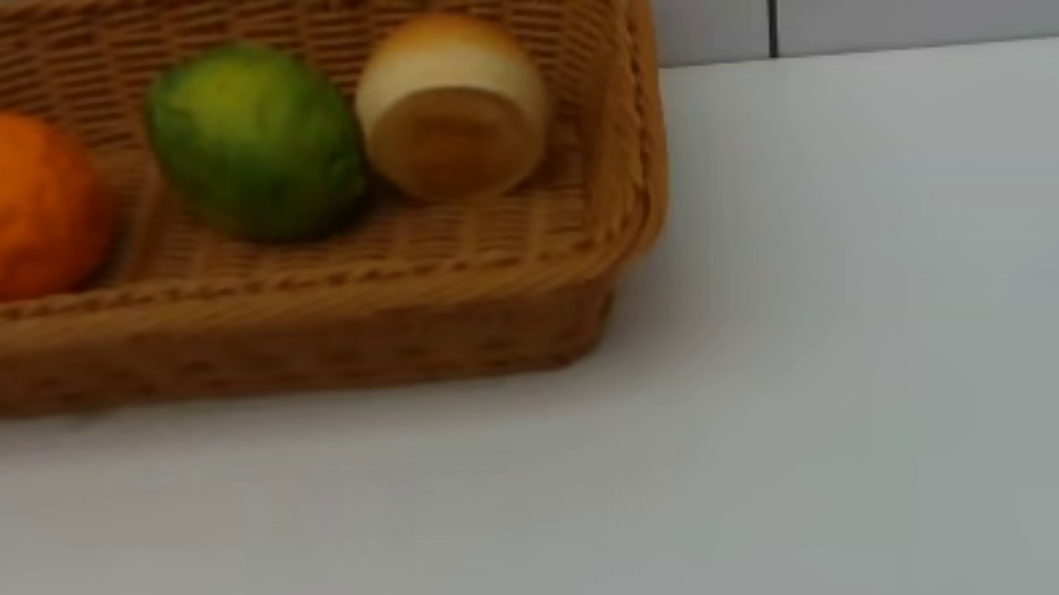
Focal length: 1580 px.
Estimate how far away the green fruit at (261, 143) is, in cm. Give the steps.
Actual size ≈ 6.6 cm
Edge pixels: (177, 186), (344, 102)
Size in the image = √((344 - 177)² + (186 - 102)²) = 187 px
Distance = focal length × actual size / size in the image = 1580 × 6.6 / 187 = 55.8 cm
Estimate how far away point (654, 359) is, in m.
0.55
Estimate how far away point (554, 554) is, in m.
0.49
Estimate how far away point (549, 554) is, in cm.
49.0
